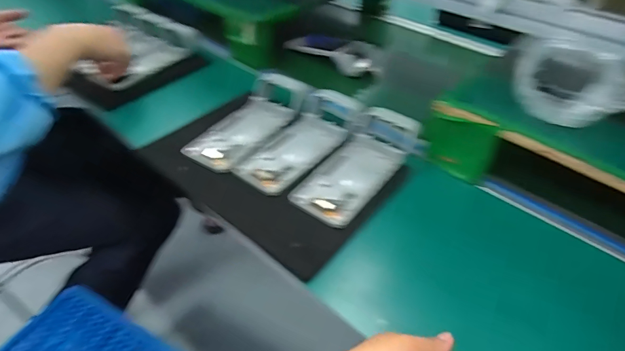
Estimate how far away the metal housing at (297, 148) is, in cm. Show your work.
Edges: (255, 188), (348, 96)
Actual size ≈ 20.0 cm
Apparent size = √((348 - 255)² + (188 - 96)²) = 131 px
Focal length ≈ 370 px
Depth = focal length · actual size / apparent size = 370 · 20.0 / 131 = 56.5 cm
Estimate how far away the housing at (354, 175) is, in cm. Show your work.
Edges: (407, 116), (314, 217)
Actual size ≈ 19.6 cm
Apparent size = √((407 - 314)² + (217 - 116)²) = 137 px
Depth = focal length · actual size / apparent size = 370 · 19.6 / 137 = 52.9 cm
